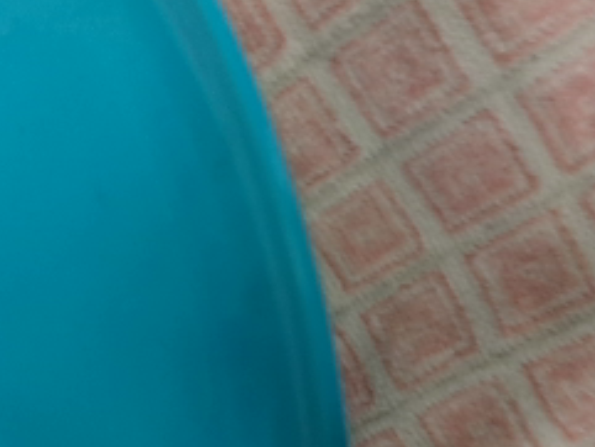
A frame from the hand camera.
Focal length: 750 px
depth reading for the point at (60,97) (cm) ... 13.3
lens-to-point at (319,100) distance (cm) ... 13.4
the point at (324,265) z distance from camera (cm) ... 14.2
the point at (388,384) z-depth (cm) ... 14.3
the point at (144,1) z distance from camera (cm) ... 12.7
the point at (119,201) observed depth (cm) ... 13.5
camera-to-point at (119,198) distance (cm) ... 13.4
